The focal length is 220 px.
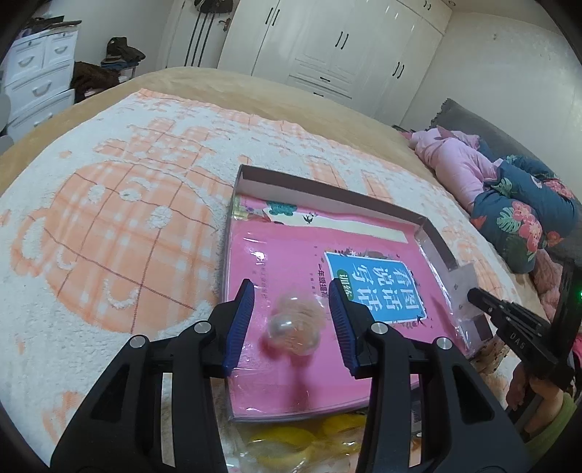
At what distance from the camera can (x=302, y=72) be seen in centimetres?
205.4

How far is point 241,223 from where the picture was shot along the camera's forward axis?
22.1cm

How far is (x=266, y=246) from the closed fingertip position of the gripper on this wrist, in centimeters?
8.6

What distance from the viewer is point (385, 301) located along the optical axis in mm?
206

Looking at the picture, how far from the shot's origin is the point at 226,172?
27.6 cm

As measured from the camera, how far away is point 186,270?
0.531 ft

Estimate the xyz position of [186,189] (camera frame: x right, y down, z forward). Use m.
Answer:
(-0.116, -0.047, 0.225)

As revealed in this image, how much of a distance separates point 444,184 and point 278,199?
2.942ft

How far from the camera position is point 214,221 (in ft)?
0.684

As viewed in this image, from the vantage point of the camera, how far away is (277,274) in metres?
0.191

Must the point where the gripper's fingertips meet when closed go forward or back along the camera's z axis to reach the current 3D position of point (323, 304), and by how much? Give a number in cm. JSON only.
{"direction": "forward", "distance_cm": 4.9}

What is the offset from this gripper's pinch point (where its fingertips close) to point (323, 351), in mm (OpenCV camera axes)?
(23, 48, 8)

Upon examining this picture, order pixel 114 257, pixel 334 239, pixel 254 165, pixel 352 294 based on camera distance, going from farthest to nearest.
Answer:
pixel 254 165 > pixel 334 239 > pixel 352 294 > pixel 114 257

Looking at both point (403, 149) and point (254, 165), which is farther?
point (403, 149)

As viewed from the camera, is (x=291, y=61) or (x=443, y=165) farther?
(x=291, y=61)

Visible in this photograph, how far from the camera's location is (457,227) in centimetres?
45.7

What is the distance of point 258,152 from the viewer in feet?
1.134

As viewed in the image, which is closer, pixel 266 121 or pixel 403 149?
pixel 266 121

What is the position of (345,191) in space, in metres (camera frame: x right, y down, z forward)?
(0.069, -0.051, 0.278)

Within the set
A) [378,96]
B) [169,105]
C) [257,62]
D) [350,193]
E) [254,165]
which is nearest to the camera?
[350,193]

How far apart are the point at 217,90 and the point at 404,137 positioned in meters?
1.440

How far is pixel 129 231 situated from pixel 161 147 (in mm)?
164

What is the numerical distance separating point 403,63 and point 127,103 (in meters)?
2.977

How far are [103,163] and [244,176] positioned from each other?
0.192 metres

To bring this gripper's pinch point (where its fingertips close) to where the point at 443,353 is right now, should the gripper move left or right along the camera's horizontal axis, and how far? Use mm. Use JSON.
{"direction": "right", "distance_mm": 54}

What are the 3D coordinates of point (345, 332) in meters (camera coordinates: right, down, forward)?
(0.022, 0.040, 0.081)

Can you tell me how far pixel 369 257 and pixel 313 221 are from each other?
0.262 feet
